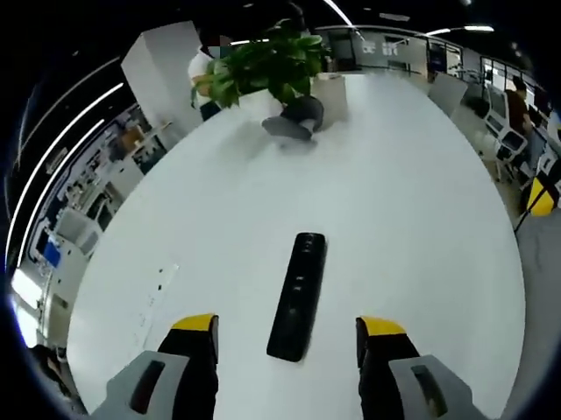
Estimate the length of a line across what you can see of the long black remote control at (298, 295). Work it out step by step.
Real span ≈ 4.1 cm
Opposite edges: (281, 291), (318, 300)
Span in pixels = sqrt((318 - 281)^2 + (300 - 291)^2) = 38 px
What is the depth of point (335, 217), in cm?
25.2
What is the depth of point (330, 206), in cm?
26.5
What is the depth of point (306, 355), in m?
0.156
